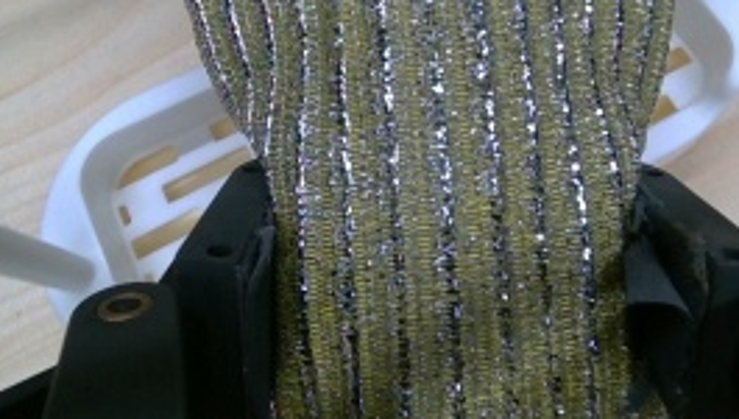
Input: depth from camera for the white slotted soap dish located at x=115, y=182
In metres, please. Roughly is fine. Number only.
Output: 0.15
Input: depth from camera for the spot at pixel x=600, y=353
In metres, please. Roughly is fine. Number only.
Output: 0.08
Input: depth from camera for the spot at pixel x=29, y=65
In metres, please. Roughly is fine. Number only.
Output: 0.17
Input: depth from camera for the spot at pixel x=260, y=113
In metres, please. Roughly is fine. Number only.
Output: 0.08
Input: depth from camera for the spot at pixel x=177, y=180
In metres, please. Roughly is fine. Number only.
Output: 0.15
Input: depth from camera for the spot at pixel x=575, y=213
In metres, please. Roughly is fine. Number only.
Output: 0.08
